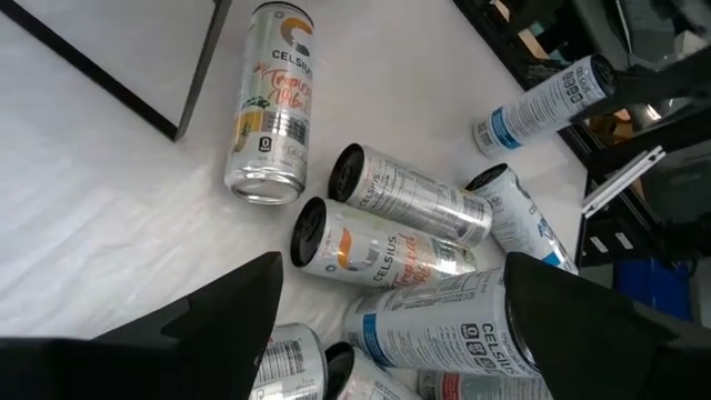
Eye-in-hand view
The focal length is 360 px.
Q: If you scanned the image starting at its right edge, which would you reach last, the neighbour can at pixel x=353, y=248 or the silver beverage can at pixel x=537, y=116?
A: The neighbour can
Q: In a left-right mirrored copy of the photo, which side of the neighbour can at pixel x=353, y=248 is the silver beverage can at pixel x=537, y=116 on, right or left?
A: Left
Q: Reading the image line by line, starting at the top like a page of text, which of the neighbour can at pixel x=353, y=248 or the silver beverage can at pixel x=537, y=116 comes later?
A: The neighbour can
